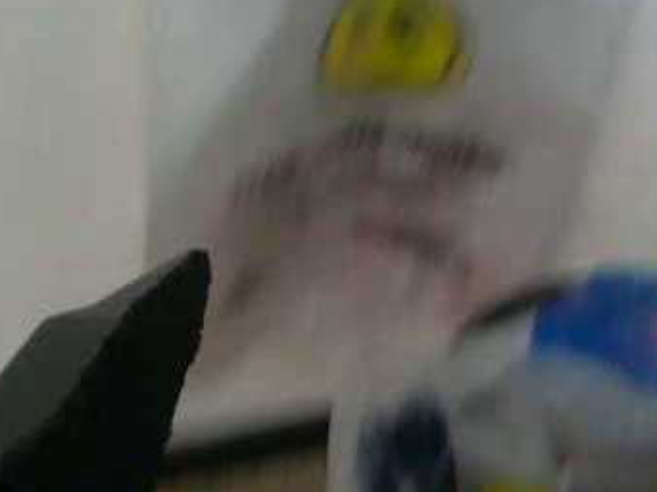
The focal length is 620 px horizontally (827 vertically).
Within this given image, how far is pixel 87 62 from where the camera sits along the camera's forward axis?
1.245 feet

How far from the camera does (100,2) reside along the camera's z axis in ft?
1.20

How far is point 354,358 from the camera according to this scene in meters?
0.59

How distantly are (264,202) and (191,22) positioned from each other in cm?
10.1

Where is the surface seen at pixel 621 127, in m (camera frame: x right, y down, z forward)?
(0.269, -0.081, 0.546)

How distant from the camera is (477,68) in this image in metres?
0.41

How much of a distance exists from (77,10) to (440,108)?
8.87 inches

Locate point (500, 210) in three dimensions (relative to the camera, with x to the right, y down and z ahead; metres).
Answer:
(0.132, -0.020, 0.465)

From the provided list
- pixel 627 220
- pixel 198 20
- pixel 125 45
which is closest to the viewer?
pixel 198 20

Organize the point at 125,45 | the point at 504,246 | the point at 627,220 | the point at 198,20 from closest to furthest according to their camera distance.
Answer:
1. the point at 198,20
2. the point at 125,45
3. the point at 504,246
4. the point at 627,220

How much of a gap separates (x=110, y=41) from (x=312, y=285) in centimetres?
18.4

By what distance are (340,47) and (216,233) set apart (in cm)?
11.0

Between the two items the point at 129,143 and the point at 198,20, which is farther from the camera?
the point at 129,143

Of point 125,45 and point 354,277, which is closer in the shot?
point 125,45

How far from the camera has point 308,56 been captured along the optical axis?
1.159ft

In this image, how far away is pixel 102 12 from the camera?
0.37m

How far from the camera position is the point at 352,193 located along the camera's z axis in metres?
0.45

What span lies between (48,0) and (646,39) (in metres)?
0.44

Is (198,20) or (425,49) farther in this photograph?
(425,49)

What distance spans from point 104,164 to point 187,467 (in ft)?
0.86

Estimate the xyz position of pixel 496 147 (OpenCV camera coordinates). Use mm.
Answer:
(122, -53, 441)

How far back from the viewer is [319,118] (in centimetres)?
38.5

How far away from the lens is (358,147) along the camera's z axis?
434 millimetres
